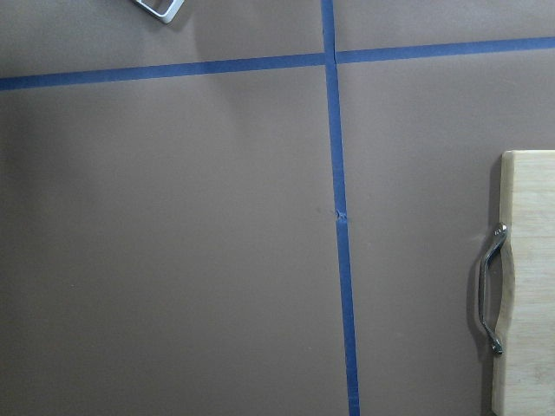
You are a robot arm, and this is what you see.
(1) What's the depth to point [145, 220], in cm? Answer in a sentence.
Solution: In this image, the depth of point [145, 220] is roughly 34.5 cm.
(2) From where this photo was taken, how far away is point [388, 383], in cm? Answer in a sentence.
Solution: Point [388, 383] has a depth from the camera of 36.4 cm.
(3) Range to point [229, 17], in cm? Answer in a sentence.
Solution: Seen from the camera, point [229, 17] lies at a depth of 33.3 cm.
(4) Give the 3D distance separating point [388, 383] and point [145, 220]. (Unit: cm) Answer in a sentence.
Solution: Taking depth into account, point [388, 383] and point [145, 220] are 26.0 cm apart.
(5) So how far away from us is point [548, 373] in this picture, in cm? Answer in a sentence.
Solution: The depth of point [548, 373] is 35.0 cm.
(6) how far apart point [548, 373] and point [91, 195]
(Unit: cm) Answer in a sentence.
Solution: The estimated distance from point [91, 195] to point [548, 373] is 42.4 cm.
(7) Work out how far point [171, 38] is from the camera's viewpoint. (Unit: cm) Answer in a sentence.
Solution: The camera depth at point [171, 38] is 33.3 cm.
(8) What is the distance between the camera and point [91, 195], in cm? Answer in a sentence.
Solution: In this image, the depth of point [91, 195] is roughly 34.2 cm.
